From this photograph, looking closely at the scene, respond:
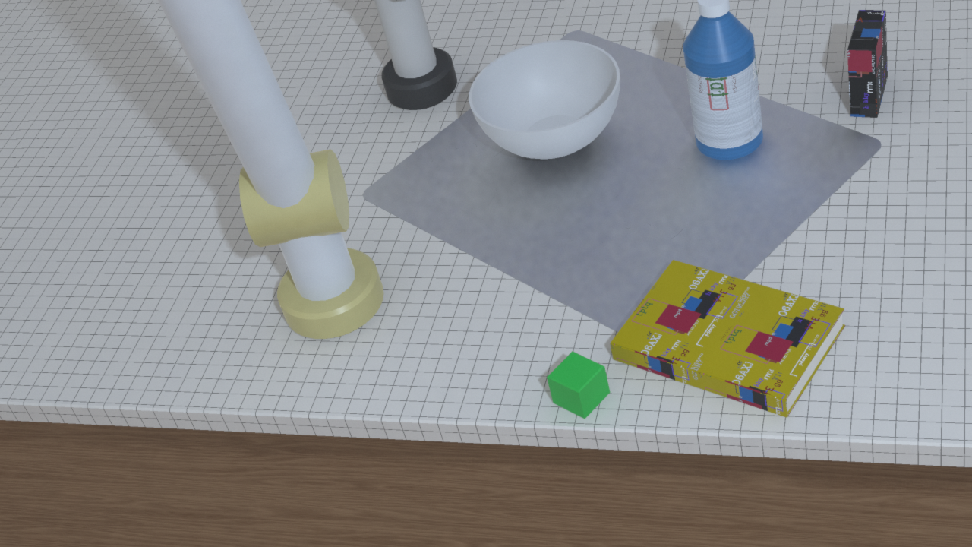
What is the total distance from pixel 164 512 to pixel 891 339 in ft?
4.08

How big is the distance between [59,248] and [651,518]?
85.7cm

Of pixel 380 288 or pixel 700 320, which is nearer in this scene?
pixel 700 320

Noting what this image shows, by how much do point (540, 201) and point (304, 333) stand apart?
28.3 cm

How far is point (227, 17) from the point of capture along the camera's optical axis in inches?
46.30

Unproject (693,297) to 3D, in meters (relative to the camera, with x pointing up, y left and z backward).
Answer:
(-0.022, -0.190, -1.365)

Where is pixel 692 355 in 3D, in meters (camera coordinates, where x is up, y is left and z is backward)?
(-0.073, -0.182, -1.312)

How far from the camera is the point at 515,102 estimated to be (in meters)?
1.64

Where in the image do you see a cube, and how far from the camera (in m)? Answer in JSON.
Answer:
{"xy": [579, 384], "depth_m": 1.295}

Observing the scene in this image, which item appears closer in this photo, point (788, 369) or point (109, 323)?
point (788, 369)

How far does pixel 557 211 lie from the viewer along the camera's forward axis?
1.53 m

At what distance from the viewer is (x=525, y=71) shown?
1.65 meters

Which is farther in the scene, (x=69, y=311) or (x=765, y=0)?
(x=765, y=0)

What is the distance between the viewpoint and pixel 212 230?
5.322 feet

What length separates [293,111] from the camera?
1759 millimetres

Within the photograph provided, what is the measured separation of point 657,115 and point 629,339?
359 mm

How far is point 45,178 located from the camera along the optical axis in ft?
5.78

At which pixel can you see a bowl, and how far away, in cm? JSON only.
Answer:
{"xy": [547, 97], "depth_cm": 165.0}

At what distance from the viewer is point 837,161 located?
1.50m
